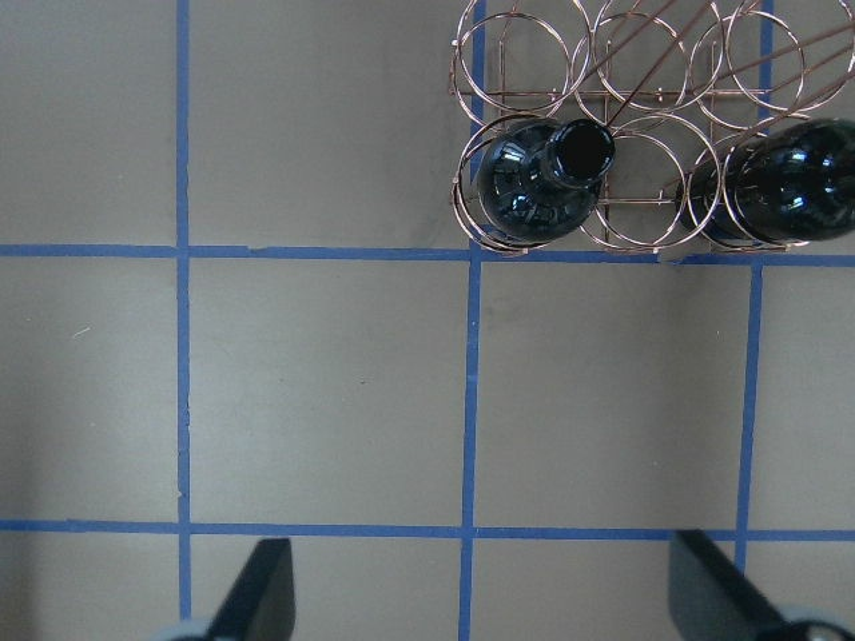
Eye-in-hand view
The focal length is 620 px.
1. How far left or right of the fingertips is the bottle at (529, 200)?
4.2 cm right.
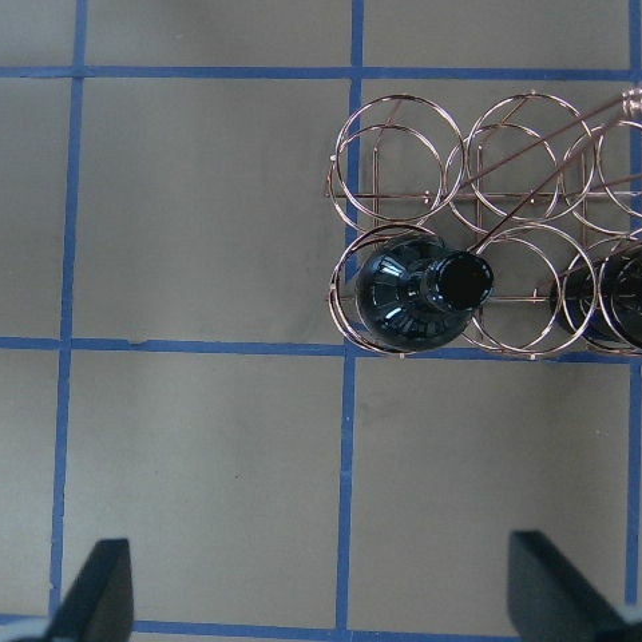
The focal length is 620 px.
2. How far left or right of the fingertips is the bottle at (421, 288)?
6.0 cm right.
